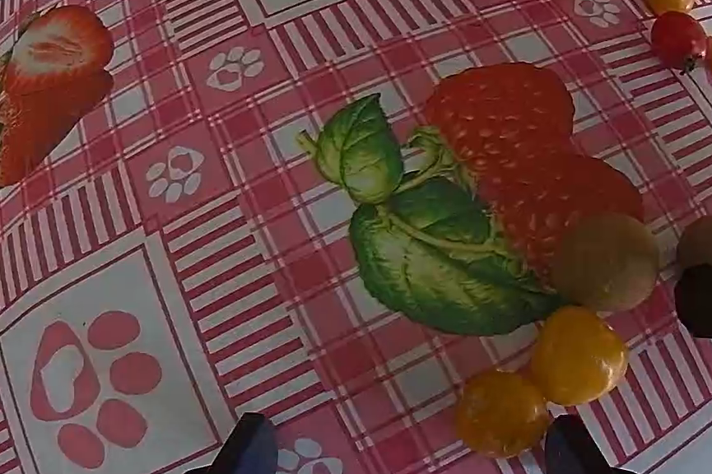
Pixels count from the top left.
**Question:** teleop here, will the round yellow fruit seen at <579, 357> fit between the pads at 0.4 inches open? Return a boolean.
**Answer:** False

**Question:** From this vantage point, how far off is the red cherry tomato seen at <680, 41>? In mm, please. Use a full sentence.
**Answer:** Along the camera's viewing axis, the red cherry tomato seen at <680, 41> is 137 millimetres out.

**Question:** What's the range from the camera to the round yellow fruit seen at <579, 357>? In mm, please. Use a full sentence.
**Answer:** The round yellow fruit seen at <579, 357> has a depth from the camera of 108 millimetres.

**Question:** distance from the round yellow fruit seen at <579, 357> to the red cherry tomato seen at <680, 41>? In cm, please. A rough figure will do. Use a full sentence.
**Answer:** Between the round yellow fruit seen at <579, 357> and the red cherry tomato seen at <680, 41>, the distance is 11 centimetres.

